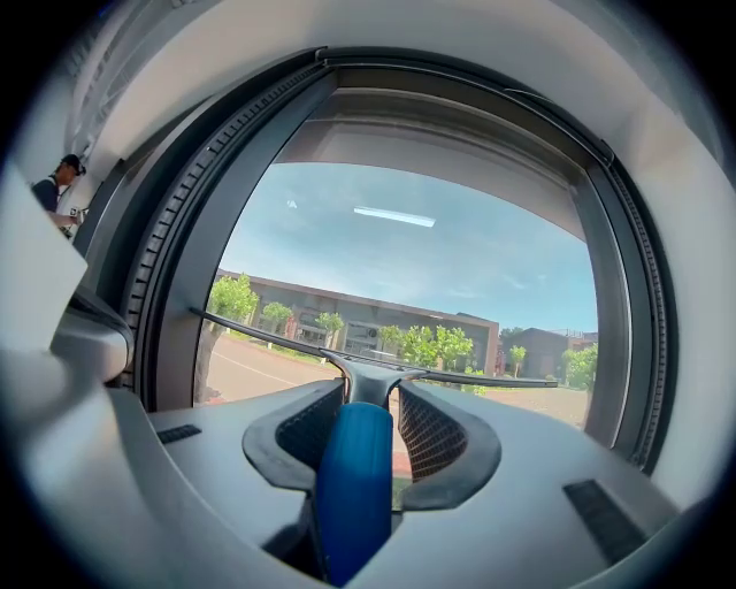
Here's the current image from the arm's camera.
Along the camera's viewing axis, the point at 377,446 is 6.9 cm out.
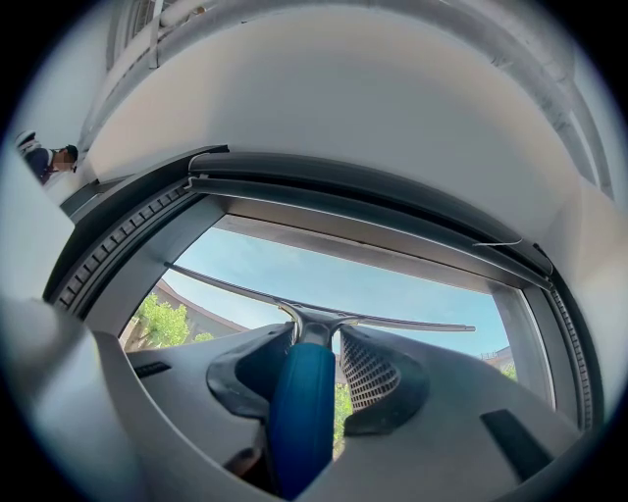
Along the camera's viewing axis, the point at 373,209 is 14.0 cm out.
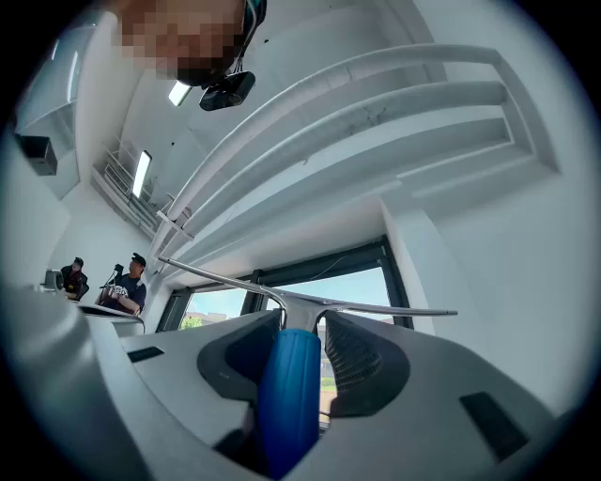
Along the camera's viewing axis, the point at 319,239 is 72.0 cm out.
